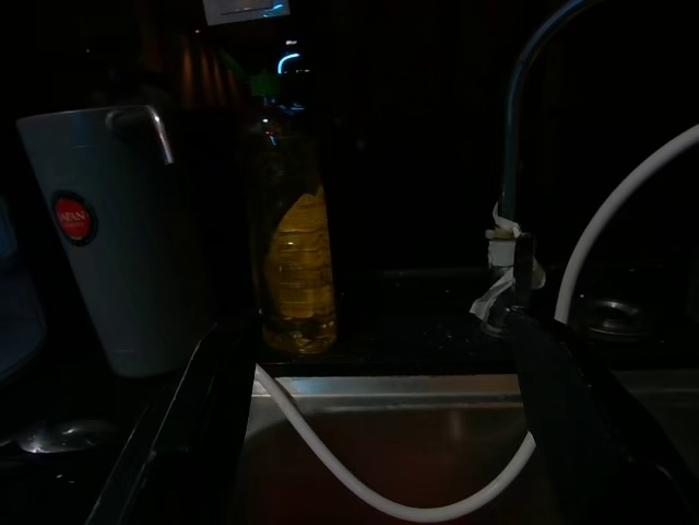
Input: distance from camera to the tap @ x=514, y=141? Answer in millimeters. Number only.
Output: 366
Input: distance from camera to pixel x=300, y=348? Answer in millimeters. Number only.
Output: 442
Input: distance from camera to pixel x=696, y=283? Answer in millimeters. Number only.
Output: 408
